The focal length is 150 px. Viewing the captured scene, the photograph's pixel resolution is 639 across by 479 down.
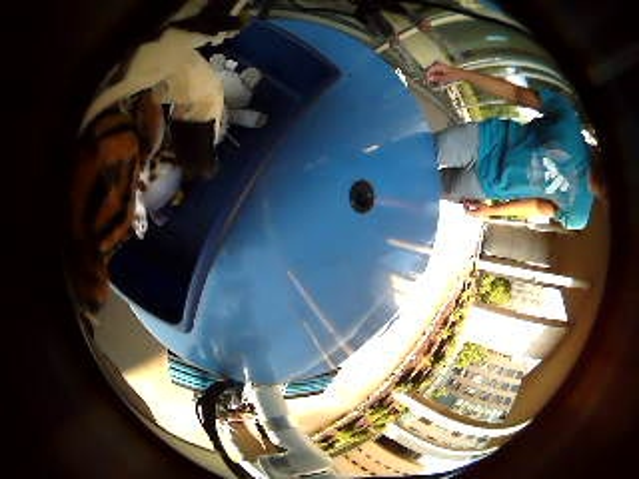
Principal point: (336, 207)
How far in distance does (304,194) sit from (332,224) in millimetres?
82

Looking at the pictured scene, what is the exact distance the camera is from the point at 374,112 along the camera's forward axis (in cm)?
33.6

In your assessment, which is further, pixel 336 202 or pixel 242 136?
pixel 336 202

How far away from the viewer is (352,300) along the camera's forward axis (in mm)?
355

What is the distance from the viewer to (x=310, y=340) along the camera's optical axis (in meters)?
0.30

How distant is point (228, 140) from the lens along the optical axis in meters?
0.18

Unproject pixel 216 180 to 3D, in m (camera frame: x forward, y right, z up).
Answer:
(0.174, -0.163, 0.058)

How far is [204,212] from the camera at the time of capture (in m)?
0.17

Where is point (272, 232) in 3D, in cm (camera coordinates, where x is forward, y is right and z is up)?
(23.5, -9.8, -1.7)

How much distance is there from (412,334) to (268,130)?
14.470ft

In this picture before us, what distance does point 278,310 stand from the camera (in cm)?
25.1

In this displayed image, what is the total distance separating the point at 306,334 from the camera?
291 mm

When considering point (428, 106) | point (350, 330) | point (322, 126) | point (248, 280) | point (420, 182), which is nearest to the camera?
point (248, 280)

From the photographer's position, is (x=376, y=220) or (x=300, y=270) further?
(x=376, y=220)

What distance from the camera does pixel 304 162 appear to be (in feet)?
0.82

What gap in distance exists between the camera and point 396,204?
16.21 inches

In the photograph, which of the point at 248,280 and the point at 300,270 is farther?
the point at 300,270

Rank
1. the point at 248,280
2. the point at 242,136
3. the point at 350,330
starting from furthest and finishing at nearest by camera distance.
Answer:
the point at 350,330, the point at 248,280, the point at 242,136

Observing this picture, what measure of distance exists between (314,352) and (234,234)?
347mm

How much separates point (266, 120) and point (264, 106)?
0.03m

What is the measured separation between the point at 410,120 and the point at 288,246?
0.57 m

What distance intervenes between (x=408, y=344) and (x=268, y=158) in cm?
459.3

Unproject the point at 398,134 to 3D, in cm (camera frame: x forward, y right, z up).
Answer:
(39.7, 19.8, 26.6)
